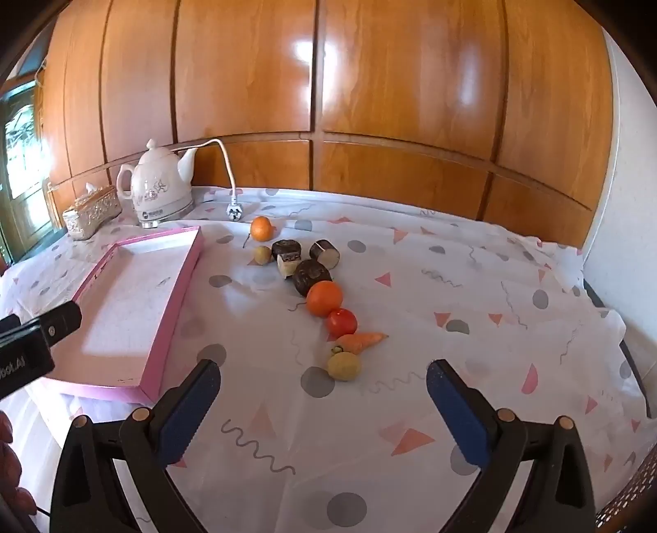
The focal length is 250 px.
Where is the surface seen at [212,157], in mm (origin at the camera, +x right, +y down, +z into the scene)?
(-273, -317, 518)

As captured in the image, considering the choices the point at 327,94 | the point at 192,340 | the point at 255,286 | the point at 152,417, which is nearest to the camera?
the point at 152,417

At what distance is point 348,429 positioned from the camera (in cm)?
17.3

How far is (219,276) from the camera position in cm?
31.6

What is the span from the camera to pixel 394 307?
293 mm

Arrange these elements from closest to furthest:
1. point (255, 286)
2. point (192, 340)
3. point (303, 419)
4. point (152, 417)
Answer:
1. point (152, 417)
2. point (303, 419)
3. point (192, 340)
4. point (255, 286)

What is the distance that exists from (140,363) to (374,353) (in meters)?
0.238

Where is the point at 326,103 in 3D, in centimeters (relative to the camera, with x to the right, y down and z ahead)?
(0.6, -36.6, 40.8)

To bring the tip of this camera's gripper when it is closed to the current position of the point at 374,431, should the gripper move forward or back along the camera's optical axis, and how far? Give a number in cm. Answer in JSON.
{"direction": "forward", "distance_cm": 4.2}

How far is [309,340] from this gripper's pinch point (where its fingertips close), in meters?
0.120

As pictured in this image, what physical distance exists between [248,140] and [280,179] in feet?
0.406

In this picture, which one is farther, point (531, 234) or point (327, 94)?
point (531, 234)

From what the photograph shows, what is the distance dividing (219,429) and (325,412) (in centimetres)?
8.7

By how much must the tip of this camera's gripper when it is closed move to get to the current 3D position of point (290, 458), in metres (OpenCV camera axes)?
(-0.024, 0.089, 0.022)

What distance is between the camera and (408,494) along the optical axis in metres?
0.125

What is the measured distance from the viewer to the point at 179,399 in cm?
7.2

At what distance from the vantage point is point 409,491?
127mm

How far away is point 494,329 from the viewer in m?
0.259

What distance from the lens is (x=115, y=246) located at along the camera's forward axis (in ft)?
1.117

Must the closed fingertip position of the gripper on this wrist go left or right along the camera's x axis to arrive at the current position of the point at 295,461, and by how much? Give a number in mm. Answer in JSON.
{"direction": "left", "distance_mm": 21}

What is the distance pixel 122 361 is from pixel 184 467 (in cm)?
13.5

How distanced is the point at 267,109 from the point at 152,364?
515 millimetres

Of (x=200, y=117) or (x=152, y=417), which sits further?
(x=200, y=117)

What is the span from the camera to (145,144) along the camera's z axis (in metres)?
0.511

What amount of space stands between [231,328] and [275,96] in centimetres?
47.2

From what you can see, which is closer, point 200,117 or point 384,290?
point 384,290

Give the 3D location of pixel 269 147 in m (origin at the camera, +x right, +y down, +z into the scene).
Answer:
(-0.118, -0.305, 0.488)
